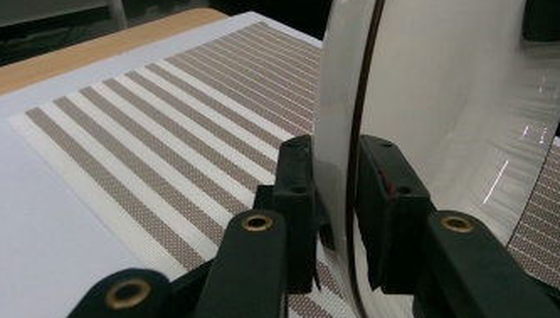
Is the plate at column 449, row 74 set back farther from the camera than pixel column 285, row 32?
no
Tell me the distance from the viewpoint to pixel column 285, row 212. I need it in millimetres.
Its depth is about 78 millimetres.
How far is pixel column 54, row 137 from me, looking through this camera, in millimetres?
Close to 297 millimetres.
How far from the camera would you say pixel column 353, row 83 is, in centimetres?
Estimated at 7.2 centimetres.
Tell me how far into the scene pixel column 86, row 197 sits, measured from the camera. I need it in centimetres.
About 25.3 centimetres from the camera.
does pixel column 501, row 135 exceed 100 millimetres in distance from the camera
yes
